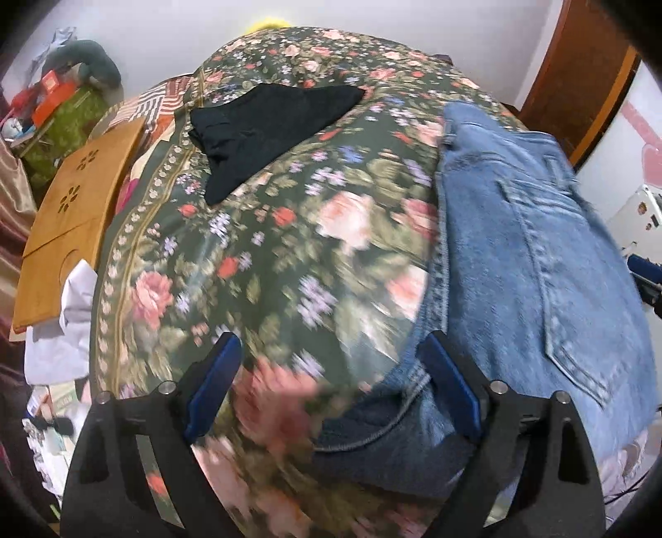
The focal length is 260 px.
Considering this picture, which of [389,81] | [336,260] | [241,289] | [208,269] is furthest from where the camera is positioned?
[389,81]

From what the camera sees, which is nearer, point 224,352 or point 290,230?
point 224,352

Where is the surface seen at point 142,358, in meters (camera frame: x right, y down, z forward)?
(-0.159, 0.076, 0.159)

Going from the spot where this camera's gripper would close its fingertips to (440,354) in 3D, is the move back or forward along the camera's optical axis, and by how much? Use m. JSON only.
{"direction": "back", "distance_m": 0.039}

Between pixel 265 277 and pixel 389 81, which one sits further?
pixel 389 81

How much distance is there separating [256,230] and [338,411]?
14.7cm

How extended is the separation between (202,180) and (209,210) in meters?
0.08

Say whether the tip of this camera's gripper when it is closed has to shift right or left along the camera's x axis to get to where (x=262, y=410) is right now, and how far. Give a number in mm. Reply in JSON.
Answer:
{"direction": "left", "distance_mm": 40}

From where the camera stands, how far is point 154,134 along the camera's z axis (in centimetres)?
49.4

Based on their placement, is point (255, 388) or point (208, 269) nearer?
point (255, 388)

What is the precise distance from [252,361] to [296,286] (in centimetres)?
5.4

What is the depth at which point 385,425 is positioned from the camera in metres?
0.10

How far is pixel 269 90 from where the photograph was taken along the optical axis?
1.261 ft

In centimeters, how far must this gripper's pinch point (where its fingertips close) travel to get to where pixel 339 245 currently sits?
5.5

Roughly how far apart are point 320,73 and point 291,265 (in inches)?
18.57

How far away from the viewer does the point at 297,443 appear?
0.12 m

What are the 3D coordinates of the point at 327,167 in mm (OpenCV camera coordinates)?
(-5, -83, 201)

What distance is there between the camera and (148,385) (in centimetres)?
14.8

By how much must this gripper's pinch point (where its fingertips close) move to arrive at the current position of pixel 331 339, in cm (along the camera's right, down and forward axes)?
(0.0, 0.3, 0.0)

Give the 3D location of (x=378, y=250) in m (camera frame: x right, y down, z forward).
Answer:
(0.028, -0.010, 0.154)

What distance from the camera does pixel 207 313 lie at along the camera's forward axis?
18.2cm

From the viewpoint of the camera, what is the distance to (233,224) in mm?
217

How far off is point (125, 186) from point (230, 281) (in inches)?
15.93

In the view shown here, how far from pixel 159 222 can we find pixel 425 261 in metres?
0.26

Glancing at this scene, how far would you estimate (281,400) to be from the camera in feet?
0.41

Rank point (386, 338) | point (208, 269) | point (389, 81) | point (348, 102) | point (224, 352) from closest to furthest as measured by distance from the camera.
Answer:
point (224, 352) → point (386, 338) → point (208, 269) → point (348, 102) → point (389, 81)

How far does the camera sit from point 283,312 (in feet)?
0.48
